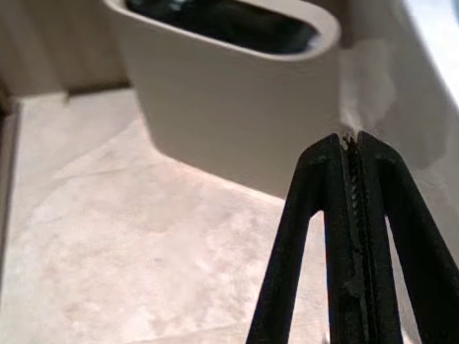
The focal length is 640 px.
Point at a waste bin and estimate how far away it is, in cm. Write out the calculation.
Pixel: (225, 88)
Edge pixels: (118, 41), (341, 115)
Apparent size = sqrt((341 - 118)^2 + (115 - 41)^2) = 235 px
True size: about 32.2 cm
Distance from the camera = focal length * true size / apparent size = 640 * 32.2 / 235 = 87.7 cm
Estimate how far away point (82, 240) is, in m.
0.99
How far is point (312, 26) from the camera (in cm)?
84.1
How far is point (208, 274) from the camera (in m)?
0.95
